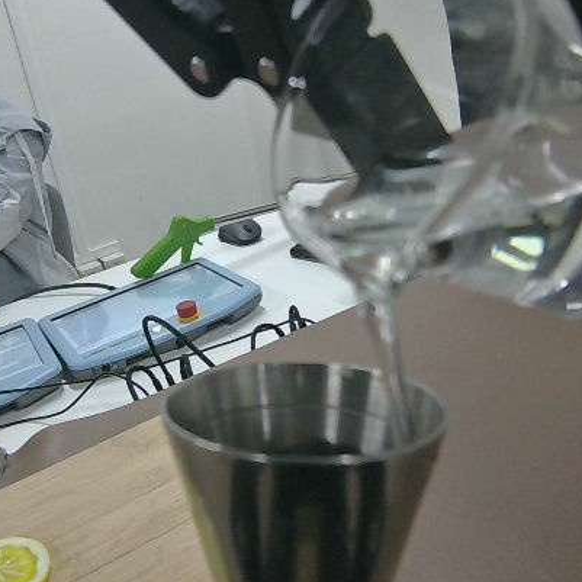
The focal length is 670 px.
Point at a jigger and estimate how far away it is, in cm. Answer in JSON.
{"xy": [299, 481], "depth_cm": 9.4}
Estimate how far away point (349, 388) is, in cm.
13.5
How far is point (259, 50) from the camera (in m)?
0.131
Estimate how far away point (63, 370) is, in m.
0.891
